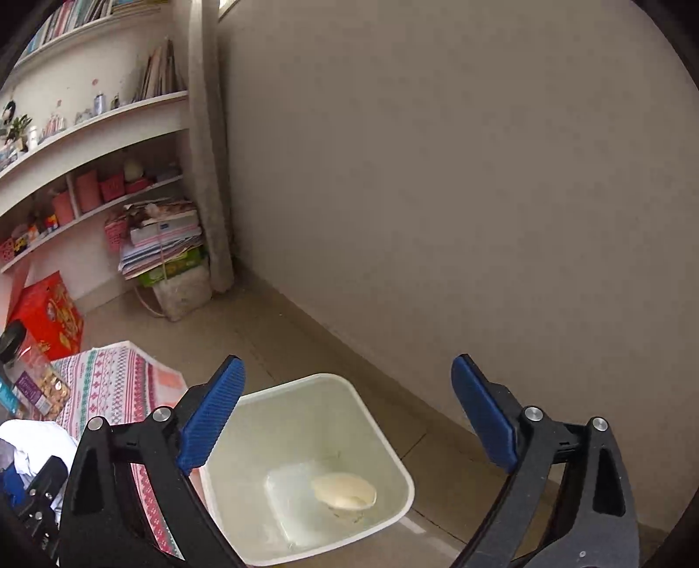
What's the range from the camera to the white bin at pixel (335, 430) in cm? 40.9cm
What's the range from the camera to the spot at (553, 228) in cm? 23.7cm
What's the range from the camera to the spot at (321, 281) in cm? 62.9cm
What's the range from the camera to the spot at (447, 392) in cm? 45.9cm
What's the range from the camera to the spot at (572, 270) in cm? 23.3cm
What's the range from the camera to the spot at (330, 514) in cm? 34.8cm
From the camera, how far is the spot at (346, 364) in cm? 67.4cm
